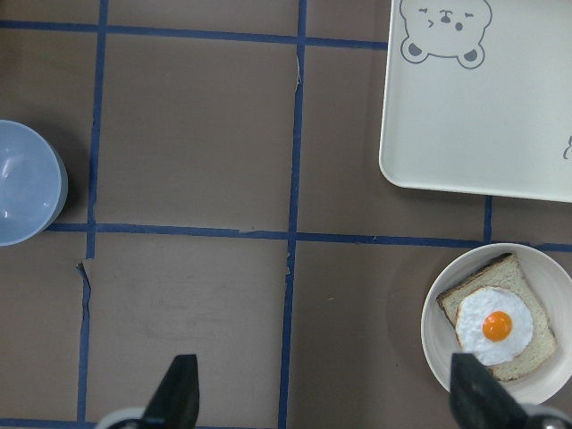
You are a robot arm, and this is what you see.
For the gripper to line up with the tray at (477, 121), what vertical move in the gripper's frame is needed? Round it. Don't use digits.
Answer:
thirteen centimetres up
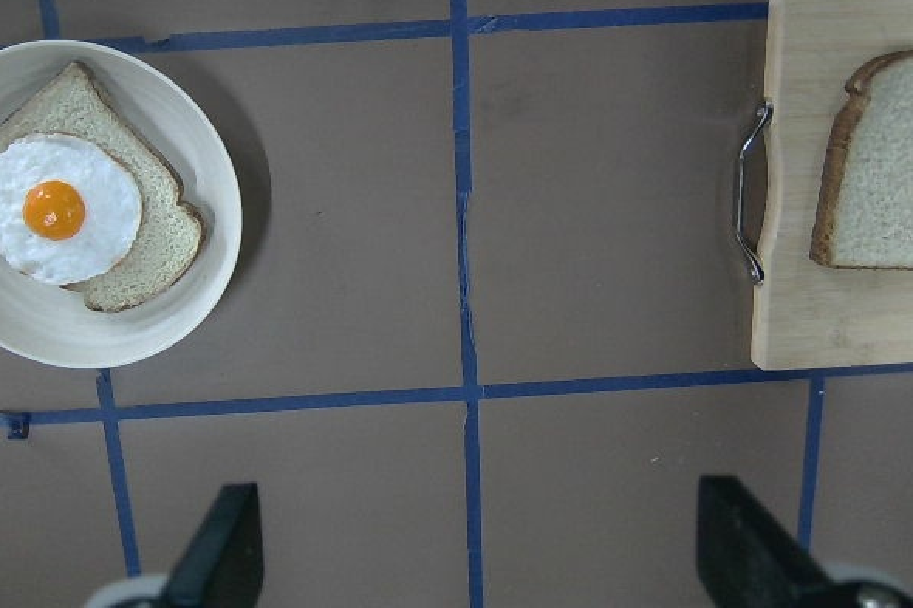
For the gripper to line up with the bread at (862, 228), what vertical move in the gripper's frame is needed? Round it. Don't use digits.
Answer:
three centimetres up
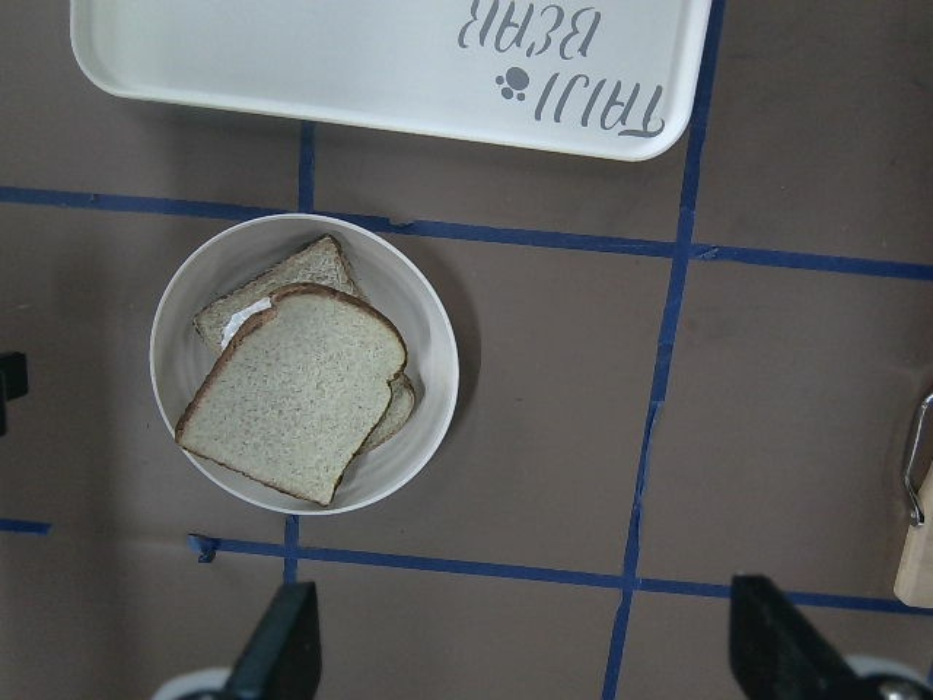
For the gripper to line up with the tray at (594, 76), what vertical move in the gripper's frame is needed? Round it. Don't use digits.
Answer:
twenty centimetres up
